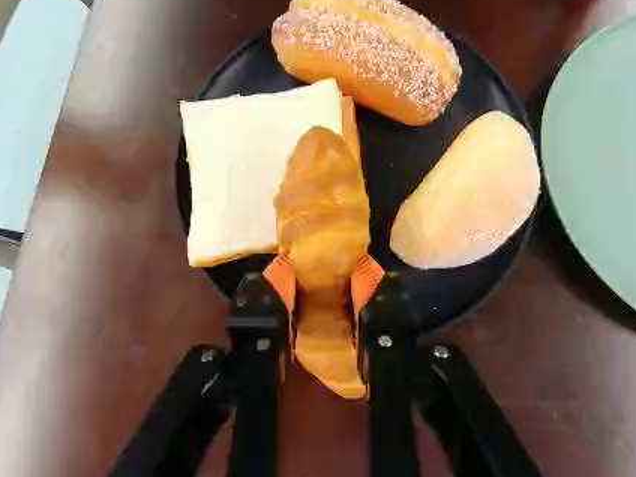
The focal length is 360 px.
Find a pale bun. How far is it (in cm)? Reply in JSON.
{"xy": [470, 194], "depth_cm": 20.6}
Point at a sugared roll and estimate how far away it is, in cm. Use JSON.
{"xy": [369, 50], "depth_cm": 22.7}
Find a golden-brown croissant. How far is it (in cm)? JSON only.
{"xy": [321, 203], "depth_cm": 17.1}
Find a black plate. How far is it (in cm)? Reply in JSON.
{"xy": [441, 300], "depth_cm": 23.4}
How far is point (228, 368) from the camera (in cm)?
12.5
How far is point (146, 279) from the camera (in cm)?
25.8
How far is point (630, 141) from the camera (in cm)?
25.9
